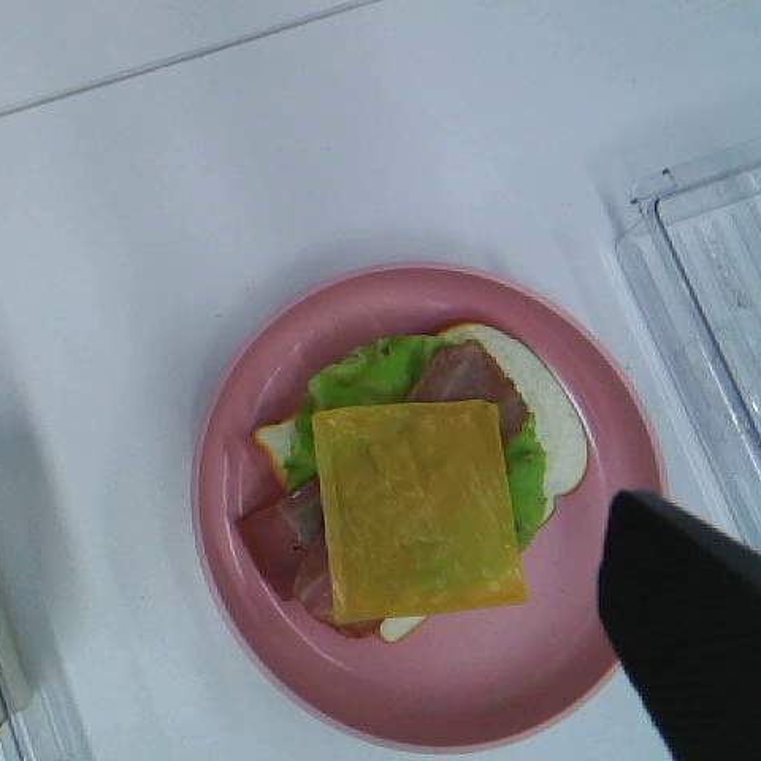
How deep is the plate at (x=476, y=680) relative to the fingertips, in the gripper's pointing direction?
0.174 m.

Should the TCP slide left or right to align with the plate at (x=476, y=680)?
Right.

